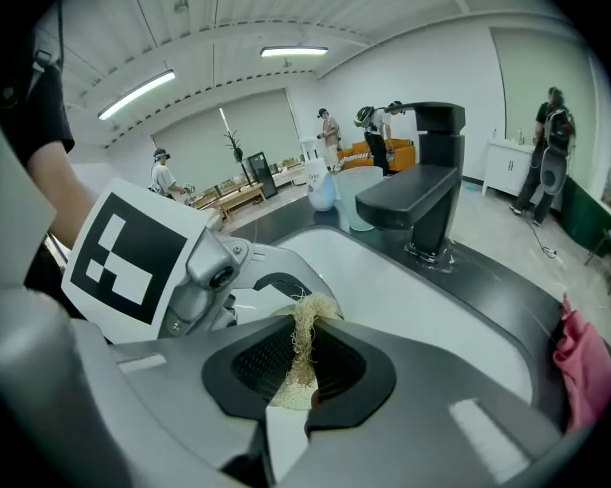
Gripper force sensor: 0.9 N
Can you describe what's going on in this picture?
A gripper holds a tangled, stringy tan object over a white sink with a black faucet, while several people stand around the bright room behind it.
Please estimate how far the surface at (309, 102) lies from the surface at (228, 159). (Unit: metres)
About 2.68 metres, straight-line.
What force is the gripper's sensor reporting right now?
The gripper's force sensor reads 0.9 N.
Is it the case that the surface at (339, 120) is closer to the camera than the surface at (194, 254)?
no
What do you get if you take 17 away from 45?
Taking 17 away from 45 leaves 28.
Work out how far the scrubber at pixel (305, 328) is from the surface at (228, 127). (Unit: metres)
It's about 4.32 metres.
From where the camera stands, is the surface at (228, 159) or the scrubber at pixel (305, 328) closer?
The scrubber at pixel (305, 328) sits closer.
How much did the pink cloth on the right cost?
I can't tell the cloth's price from a photo.
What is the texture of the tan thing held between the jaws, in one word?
Stringy
